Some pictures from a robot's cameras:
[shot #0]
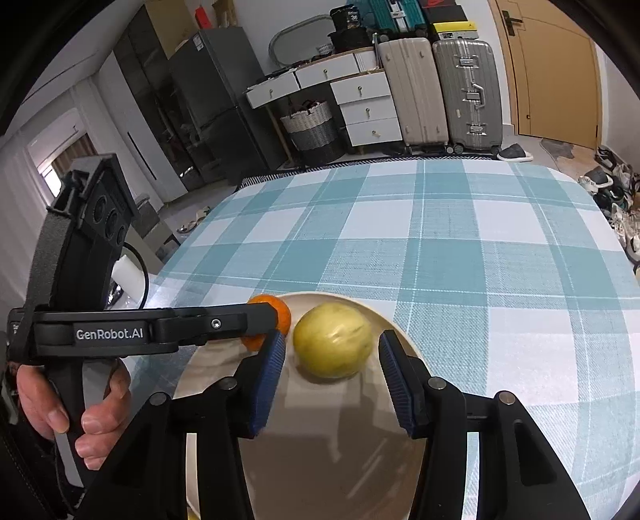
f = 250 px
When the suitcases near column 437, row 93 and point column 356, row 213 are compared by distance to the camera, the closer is point column 356, row 213.
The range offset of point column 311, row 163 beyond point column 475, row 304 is 146 centimeters.
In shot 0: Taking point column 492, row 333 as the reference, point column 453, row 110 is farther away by 88 centimeters.
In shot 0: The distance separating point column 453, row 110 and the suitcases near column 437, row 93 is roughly 13 centimeters.
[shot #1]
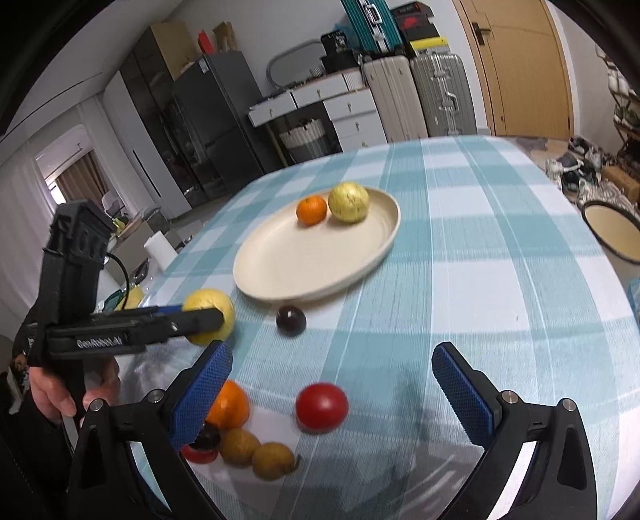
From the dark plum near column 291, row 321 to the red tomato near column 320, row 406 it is 8 centimeters.
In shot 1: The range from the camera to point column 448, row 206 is 25 centimeters.
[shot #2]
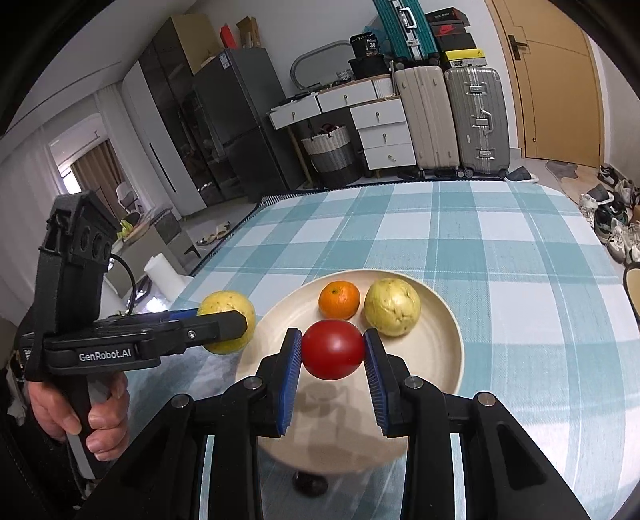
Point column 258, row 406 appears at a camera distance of 7 centimeters.
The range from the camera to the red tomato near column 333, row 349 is 11 centimeters.
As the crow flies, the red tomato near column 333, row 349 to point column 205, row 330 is 9 centimeters.
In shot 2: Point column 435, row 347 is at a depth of 18 centimeters.
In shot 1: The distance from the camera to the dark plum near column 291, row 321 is 19 centimeters.
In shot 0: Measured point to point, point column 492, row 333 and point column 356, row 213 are 20 centimeters apart.
